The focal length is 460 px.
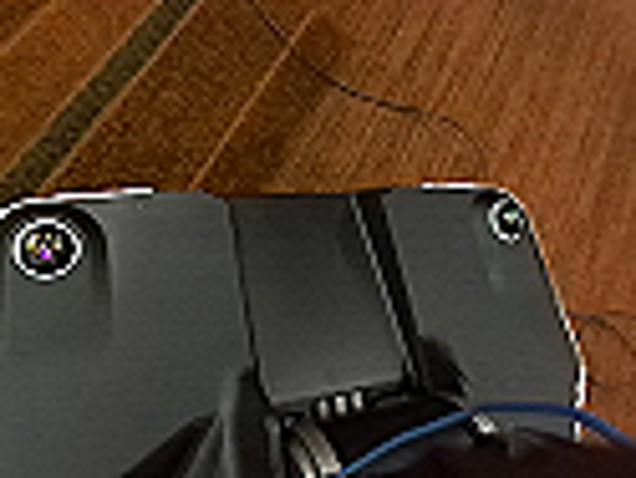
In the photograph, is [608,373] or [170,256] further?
[608,373]

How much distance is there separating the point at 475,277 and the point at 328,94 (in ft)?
1.72

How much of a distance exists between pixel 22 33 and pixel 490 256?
0.79 meters

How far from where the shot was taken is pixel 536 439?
0.756ft

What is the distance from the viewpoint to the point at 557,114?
4.024ft

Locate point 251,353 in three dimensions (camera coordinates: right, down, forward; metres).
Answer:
(-0.066, 0.114, 0.455)

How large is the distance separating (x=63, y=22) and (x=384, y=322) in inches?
27.93

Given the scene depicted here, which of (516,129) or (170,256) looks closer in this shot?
(170,256)

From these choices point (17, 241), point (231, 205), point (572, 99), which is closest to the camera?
point (17, 241)

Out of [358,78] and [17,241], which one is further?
[358,78]

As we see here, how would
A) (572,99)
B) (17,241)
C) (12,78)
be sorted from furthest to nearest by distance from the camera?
1. (572,99)
2. (12,78)
3. (17,241)

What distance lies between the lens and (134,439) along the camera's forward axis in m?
0.40

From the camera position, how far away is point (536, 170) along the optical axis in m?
1.14

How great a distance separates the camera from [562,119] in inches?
48.45

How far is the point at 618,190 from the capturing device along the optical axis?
125.7 centimetres

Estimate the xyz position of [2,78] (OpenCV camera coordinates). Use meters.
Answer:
(-0.489, -0.249, 0.686)

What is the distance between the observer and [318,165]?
34.85 inches

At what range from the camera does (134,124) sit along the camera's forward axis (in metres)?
0.75

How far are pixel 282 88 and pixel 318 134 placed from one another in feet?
0.37

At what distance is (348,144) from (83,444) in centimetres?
70.6

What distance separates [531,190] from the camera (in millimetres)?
1121

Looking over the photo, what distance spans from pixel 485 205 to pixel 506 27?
83.1 centimetres

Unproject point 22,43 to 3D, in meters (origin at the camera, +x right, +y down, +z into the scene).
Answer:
(-0.472, -0.314, 0.711)
